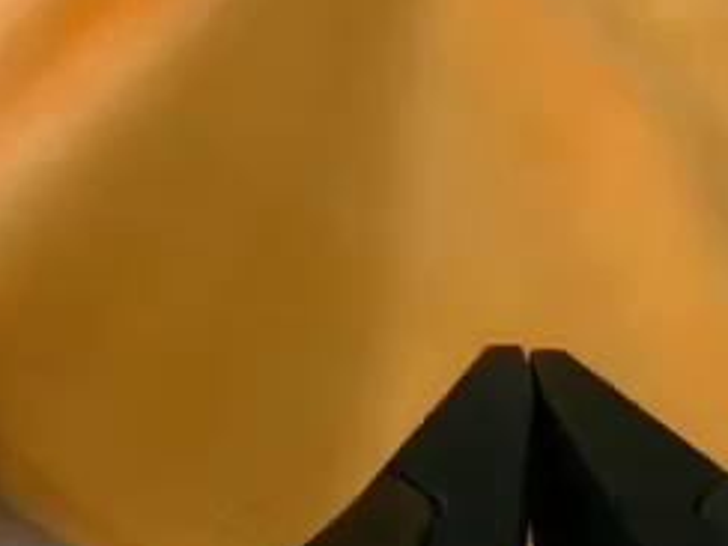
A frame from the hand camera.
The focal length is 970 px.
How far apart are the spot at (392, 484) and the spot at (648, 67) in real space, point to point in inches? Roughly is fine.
Going straight from the spot at (392, 484) to the spot at (648, 67) covers 6 inches.

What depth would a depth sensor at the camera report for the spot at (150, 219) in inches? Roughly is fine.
The camera depth at the spot at (150, 219) is 7 inches.

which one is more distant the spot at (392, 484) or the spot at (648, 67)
From the camera's viewpoint, the farther of the spot at (392, 484) and the spot at (648, 67) is the spot at (648, 67).

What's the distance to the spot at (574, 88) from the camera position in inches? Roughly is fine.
Along the camera's viewing axis, the spot at (574, 88) is 8 inches out.

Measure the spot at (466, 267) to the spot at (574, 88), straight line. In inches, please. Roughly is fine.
The actual distance between the spot at (466, 267) and the spot at (574, 88) is close to 2 inches.

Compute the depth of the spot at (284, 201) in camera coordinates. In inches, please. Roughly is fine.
Relative to the camera, the spot at (284, 201) sits at a depth of 7 inches.

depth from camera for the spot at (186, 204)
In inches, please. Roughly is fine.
The range from the camera to the spot at (186, 204) is 7 inches.

